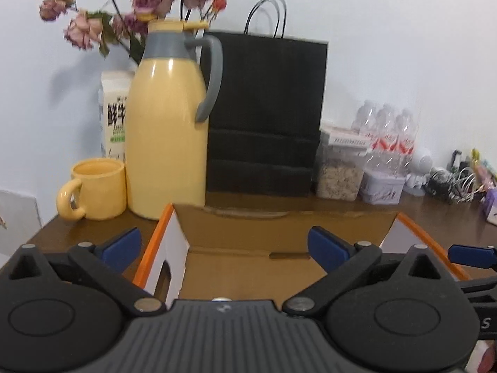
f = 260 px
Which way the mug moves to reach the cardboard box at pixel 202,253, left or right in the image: right.
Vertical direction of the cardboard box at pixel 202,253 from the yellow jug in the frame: down
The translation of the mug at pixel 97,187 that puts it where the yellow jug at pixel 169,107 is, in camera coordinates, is 11.7 cm to the right, 11.5 cm up and 0.6 cm back.
